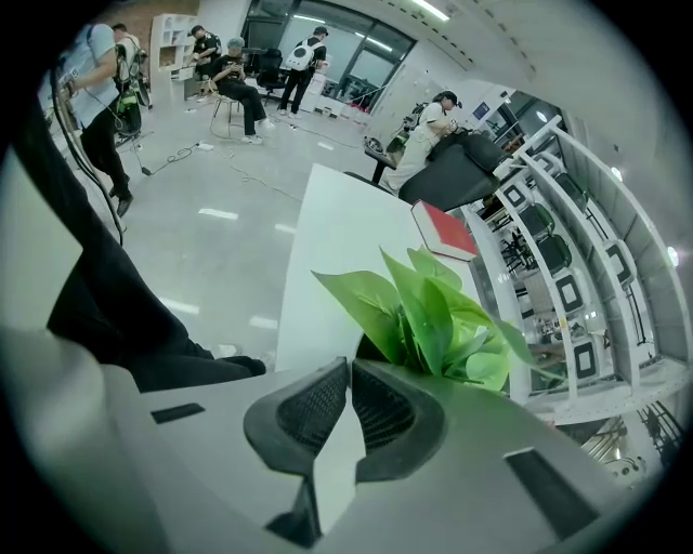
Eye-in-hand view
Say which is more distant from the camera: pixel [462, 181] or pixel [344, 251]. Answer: pixel [462, 181]
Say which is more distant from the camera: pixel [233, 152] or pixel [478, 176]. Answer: pixel [233, 152]
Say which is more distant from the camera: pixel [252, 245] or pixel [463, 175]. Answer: pixel [252, 245]
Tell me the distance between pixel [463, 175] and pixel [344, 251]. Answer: roughly 0.865 metres
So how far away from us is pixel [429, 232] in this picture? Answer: roughly 0.442 metres
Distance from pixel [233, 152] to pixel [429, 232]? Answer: roughly 1.996 metres
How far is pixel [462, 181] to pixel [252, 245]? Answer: roughly 1.283 metres
